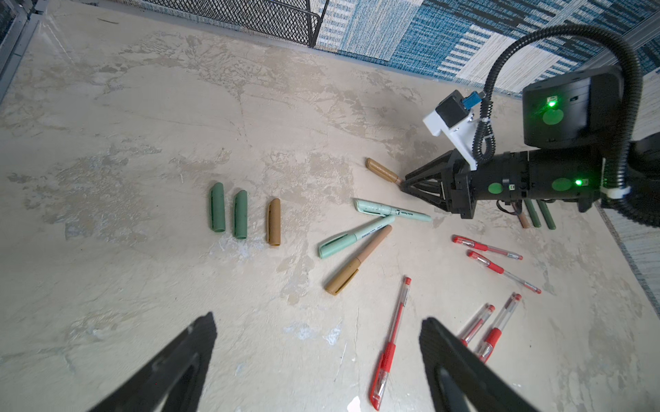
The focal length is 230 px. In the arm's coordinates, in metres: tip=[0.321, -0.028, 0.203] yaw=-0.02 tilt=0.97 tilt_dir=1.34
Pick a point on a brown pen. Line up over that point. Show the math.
Brown pen: at (340, 281)
Spot straight below the gripper: (264, 328)
Offset right in the picture ~ 0.087 m
Offset up in the picture ~ 0.049 m
Picture right, in the arm's axes = (cos(yaw), sin(yaw)) = (cos(-0.02), sin(-0.02)) = (1.000, -0.020)
Picture up, in the arm's axes = (-sin(yaw), cos(yaw)) = (0.020, 1.000)
Move = offset right * picture right + offset up * picture up = 0.087 * (1.000, -0.020) + 0.049 * (0.020, 1.000) = (0.088, 0.047) m
New position = tip + move = (0.321, -0.028) + (0.088, 0.047) = (0.409, 0.019) m
Distance to move = sqrt(0.088**2 + 0.047**2) = 0.100 m
Lined up before moving (within 0.02 m)? 0.100 >= 0.02, so no
